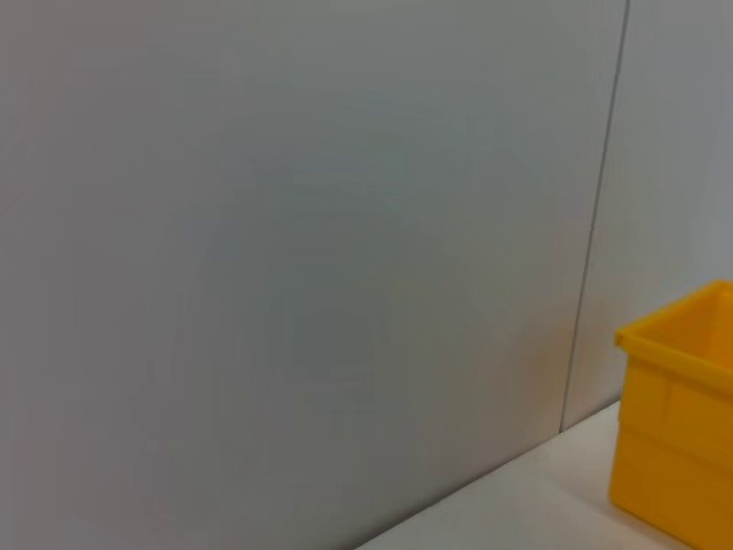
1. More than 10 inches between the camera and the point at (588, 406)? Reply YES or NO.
YES.
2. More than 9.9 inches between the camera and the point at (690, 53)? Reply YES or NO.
YES.
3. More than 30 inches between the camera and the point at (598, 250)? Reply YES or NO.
NO.
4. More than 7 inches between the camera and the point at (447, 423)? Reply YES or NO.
YES.
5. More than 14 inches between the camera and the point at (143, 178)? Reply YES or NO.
NO.
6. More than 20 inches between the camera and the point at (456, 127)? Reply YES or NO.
NO.
